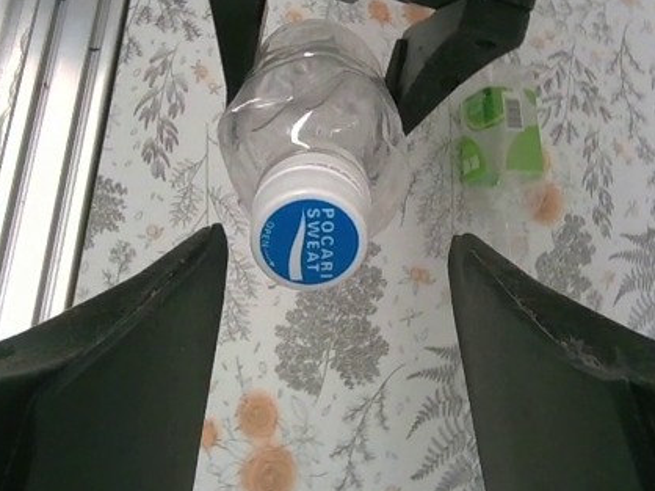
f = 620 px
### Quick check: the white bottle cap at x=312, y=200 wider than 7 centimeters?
No

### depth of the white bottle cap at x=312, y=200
Approx. 5.8 inches

